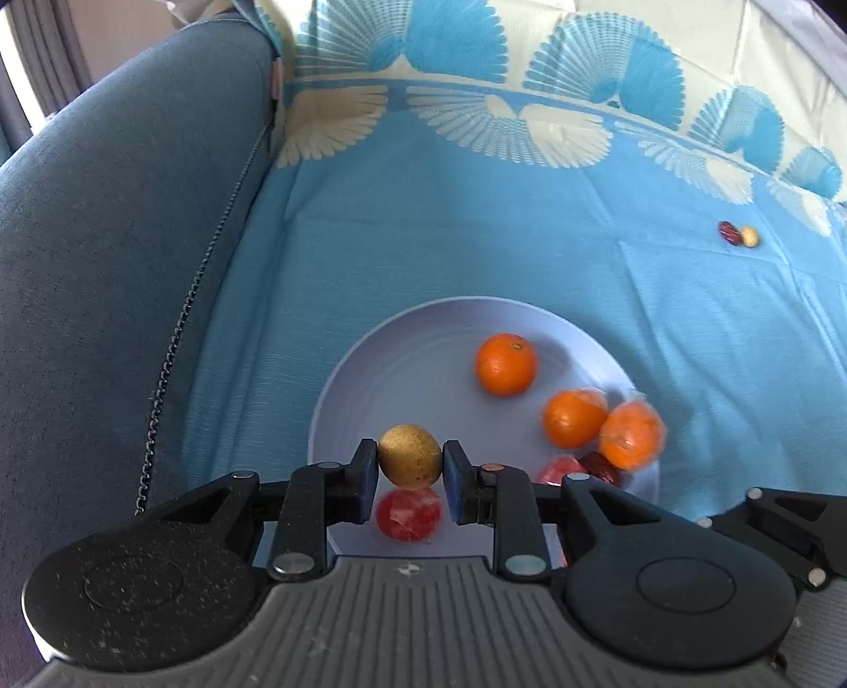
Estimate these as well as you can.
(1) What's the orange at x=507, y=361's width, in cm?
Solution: 4 centimeters
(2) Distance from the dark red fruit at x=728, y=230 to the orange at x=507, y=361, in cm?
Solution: 36 centimeters
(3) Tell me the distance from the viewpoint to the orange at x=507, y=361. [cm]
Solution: 22 centimeters
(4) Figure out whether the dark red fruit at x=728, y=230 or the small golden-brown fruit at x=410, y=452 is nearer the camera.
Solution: the small golden-brown fruit
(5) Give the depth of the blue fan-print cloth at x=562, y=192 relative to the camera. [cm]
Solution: 35 centimeters
